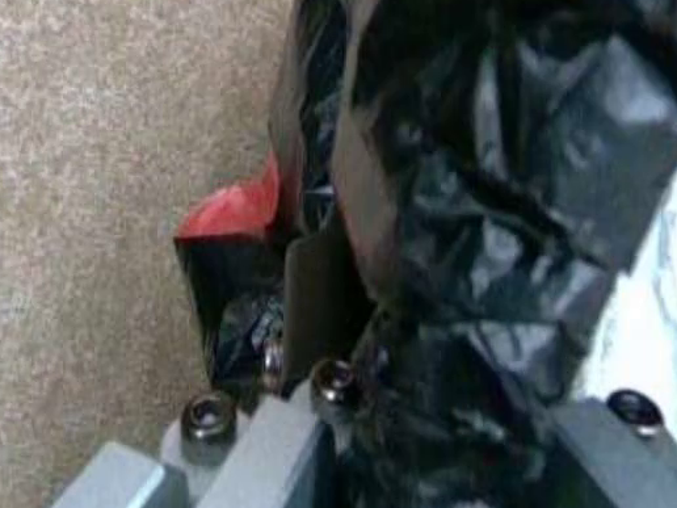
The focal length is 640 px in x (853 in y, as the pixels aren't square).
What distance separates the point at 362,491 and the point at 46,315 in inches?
9.82

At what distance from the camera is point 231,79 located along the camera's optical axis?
13.18 inches

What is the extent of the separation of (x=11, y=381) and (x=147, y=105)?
0.386 feet

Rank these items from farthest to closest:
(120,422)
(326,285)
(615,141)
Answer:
(120,422)
(326,285)
(615,141)

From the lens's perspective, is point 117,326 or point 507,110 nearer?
point 507,110

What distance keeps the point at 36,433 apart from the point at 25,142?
4.09 inches

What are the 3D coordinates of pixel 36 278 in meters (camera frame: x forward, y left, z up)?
(0.290, 0.140, -0.009)

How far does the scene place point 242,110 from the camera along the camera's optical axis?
332 millimetres

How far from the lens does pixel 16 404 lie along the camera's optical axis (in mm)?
278

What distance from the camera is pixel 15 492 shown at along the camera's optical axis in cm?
27.1

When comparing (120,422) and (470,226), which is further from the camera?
(120,422)

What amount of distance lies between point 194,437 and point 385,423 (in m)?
0.030

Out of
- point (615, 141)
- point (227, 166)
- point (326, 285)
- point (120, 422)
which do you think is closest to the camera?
point (615, 141)

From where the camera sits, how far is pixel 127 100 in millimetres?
318

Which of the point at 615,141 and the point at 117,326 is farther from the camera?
the point at 117,326

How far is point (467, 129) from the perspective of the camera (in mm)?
62

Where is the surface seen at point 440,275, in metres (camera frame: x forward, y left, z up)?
(0.064, -0.010, -0.002)

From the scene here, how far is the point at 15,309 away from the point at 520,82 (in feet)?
0.919

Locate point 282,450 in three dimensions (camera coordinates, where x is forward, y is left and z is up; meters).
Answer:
(0.080, 0.007, -0.018)

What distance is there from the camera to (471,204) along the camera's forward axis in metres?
0.062

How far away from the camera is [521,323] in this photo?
6.3cm

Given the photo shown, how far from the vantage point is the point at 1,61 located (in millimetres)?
305

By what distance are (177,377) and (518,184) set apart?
0.859ft
